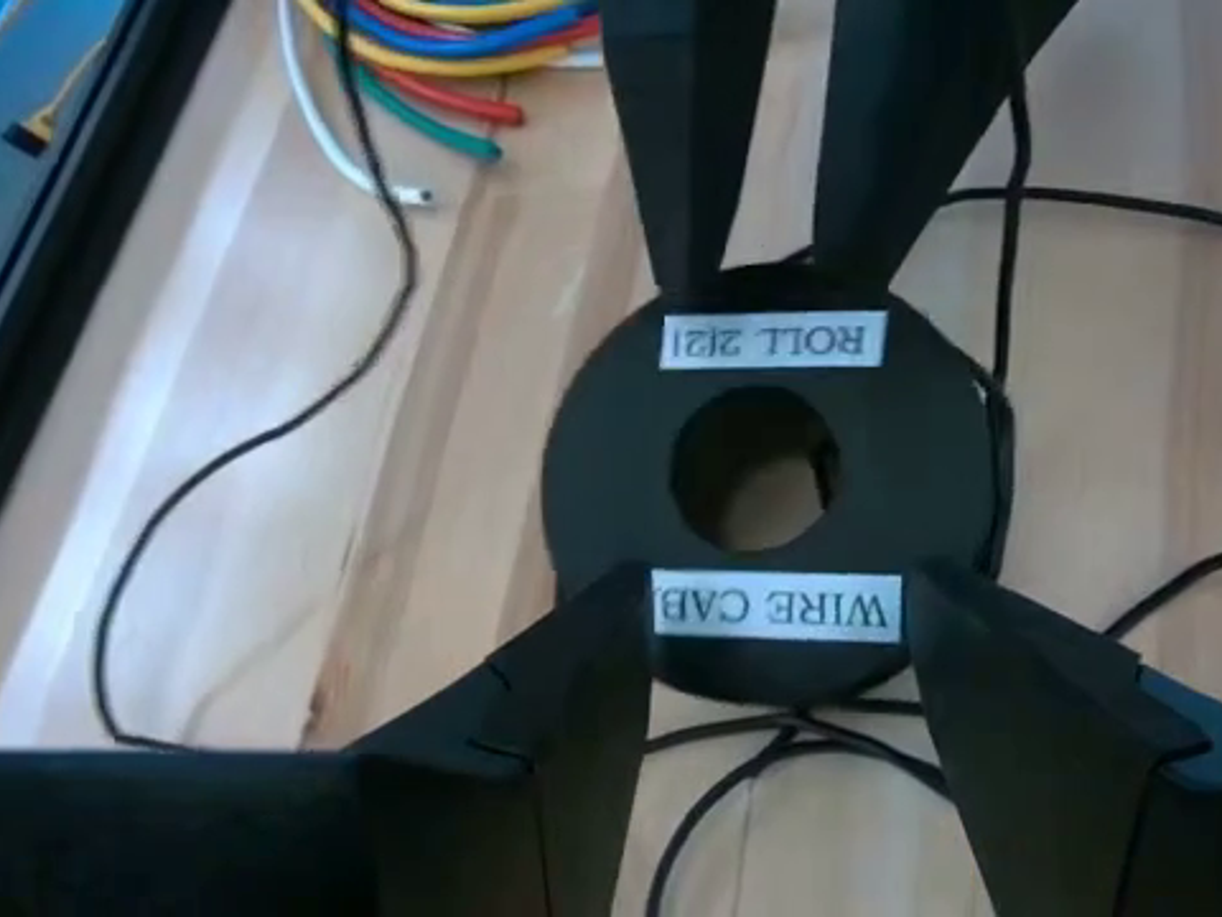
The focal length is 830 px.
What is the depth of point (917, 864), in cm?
12.9
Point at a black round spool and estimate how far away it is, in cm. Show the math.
Pixel: (660, 431)
Edges: (551, 437), (983, 411)
Apparent span = √((983 − 551)² + (437 − 411)²) = 433 px
Actual span ≈ 6.4 cm
Distance = focal length × actual span ÷ apparent span = 830 × 6.4 ÷ 433 = 12.3 cm
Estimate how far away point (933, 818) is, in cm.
13.0
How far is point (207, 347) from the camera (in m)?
0.234
